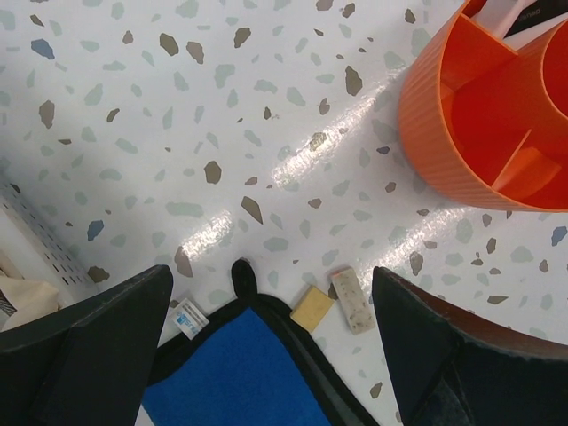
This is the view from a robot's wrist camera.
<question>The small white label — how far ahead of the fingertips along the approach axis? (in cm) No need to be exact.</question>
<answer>Close to 5 cm.</answer>
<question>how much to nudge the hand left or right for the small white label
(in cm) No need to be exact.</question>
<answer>Roughly 7 cm left for the small white label.</answer>
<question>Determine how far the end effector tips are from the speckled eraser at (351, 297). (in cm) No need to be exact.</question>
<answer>That's about 15 cm.</answer>
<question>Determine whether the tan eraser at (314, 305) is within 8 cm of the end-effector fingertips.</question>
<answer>no</answer>
